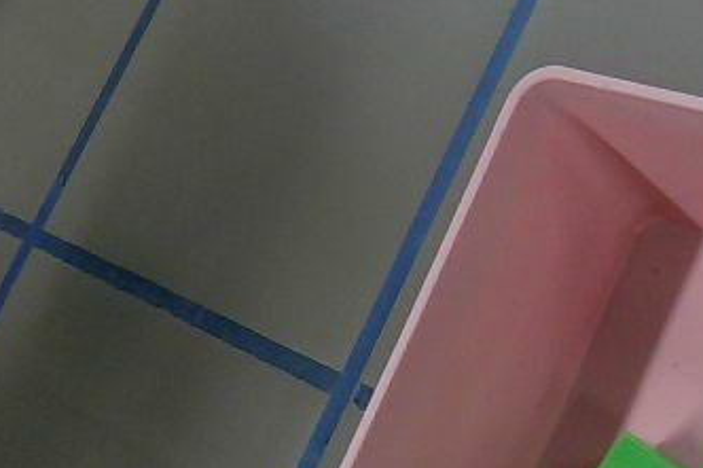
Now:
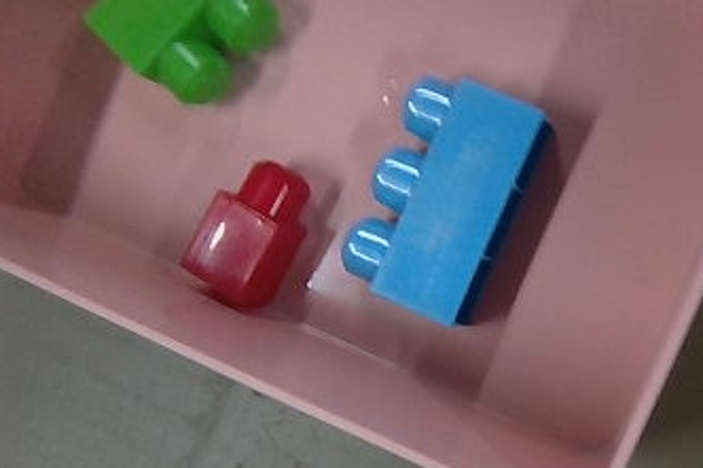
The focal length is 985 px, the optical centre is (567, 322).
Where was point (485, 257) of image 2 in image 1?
out of view
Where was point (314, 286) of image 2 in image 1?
out of view
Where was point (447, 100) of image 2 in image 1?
out of view
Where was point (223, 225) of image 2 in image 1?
out of view
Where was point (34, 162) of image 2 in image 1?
out of view
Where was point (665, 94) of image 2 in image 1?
out of view
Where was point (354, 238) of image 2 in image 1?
out of view
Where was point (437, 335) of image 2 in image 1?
out of view
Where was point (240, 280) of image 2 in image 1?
out of view
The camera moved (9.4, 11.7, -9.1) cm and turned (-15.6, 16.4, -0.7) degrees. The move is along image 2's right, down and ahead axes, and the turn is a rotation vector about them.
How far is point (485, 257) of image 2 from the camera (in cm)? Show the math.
In image 1: out of view, so can't triangulate
Depth ≈ 40.5 cm
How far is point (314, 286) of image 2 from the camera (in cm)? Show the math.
In image 1: out of view, so can't triangulate
Depth ≈ 43.7 cm
